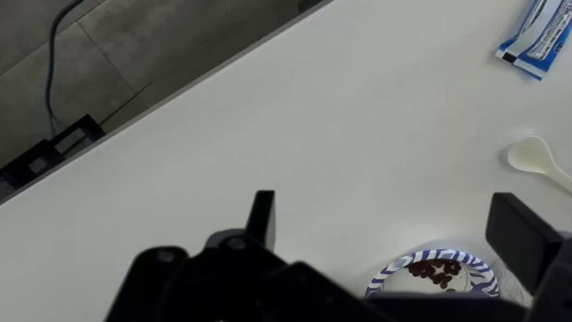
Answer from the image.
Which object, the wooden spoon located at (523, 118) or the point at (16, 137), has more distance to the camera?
not in view
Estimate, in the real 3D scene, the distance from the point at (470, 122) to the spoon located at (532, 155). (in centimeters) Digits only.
7.5
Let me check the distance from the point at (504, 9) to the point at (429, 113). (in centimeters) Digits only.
10.4
